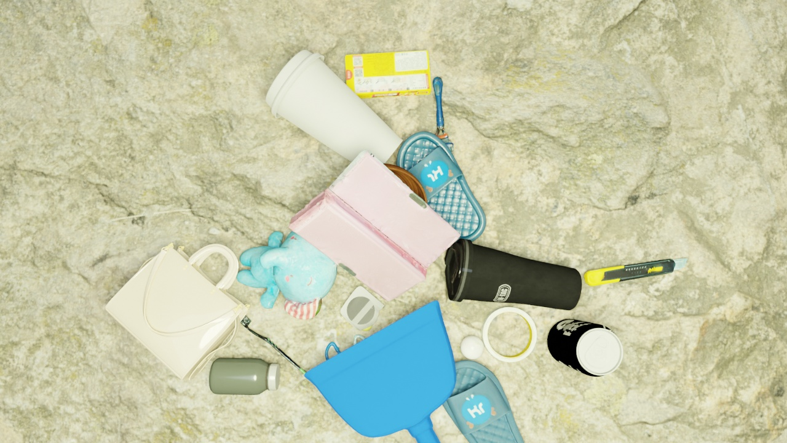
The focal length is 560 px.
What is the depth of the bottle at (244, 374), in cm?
94.3
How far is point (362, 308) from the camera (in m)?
0.97
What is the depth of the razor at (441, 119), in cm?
101.5
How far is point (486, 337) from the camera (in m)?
0.97
